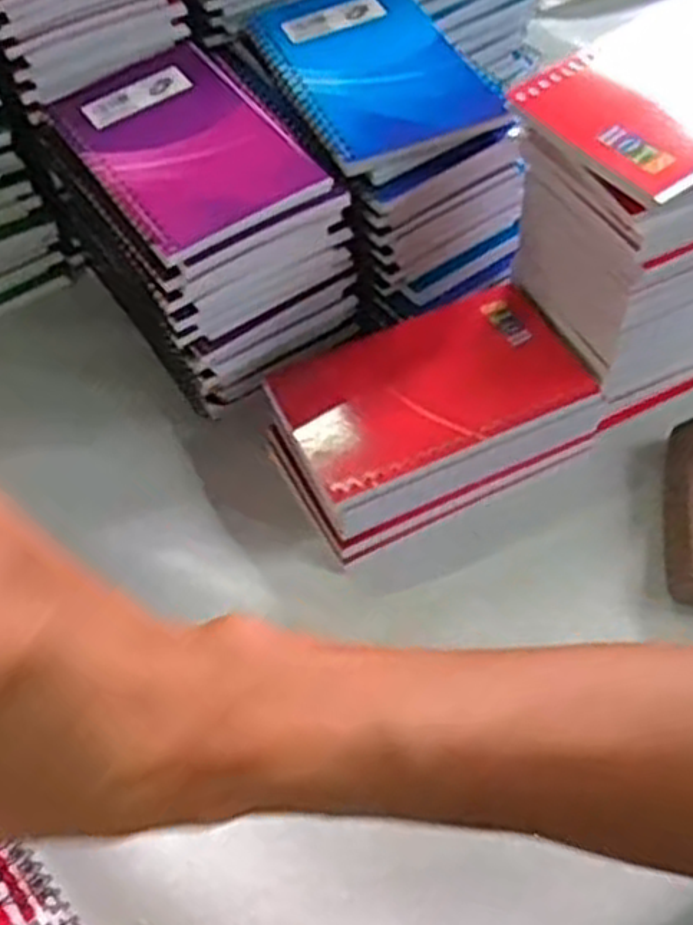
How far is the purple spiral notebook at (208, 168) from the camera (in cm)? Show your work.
Edges: (47, 112), (334, 181)
Physical size ~ 13.2 cm
Size in pixels = sqrt((334 - 47)**2 + (181 - 112)**2) = 295 px
Focal length ~ 1020 px
Depth = focal length * physical size / size in pixels = 1020 * 13.2 / 295 = 45.6 cm
